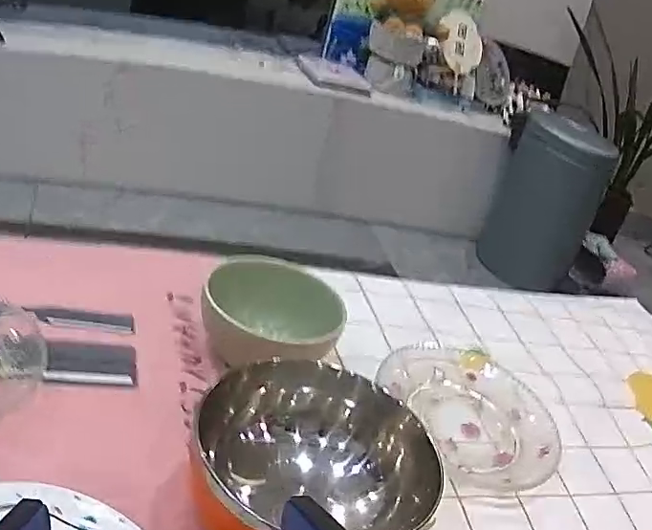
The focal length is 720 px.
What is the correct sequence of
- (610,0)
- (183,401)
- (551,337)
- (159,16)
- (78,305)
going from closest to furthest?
(183,401)
(78,305)
(551,337)
(159,16)
(610,0)

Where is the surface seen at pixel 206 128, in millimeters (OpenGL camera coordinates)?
(-254, 302, -1544)

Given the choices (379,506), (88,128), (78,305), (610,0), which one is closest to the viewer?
(379,506)

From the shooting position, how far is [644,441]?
561mm

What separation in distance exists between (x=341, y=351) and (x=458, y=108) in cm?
134.9

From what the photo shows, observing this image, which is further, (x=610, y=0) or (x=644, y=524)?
(x=610, y=0)

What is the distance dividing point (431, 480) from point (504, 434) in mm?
178

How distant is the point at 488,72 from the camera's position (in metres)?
1.847

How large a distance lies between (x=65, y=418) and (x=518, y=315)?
0.450 m

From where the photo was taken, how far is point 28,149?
1.448 meters

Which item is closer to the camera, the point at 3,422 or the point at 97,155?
the point at 3,422

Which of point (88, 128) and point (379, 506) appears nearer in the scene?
point (379, 506)

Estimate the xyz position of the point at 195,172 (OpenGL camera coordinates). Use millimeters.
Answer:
(-290, 211, -1590)

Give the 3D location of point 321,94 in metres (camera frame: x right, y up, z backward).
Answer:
(0.000, 0.381, -1.576)

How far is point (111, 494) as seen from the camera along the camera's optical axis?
1.162 feet

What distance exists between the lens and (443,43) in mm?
1751

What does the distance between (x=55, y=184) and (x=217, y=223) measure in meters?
0.373

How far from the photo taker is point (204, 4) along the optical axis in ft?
5.531

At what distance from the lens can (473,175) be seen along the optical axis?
1776mm

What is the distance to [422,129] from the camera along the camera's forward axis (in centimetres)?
168.0

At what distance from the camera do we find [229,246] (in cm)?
148.1

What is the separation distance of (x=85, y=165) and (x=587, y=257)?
127.9 centimetres

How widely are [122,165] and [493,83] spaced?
3.299ft
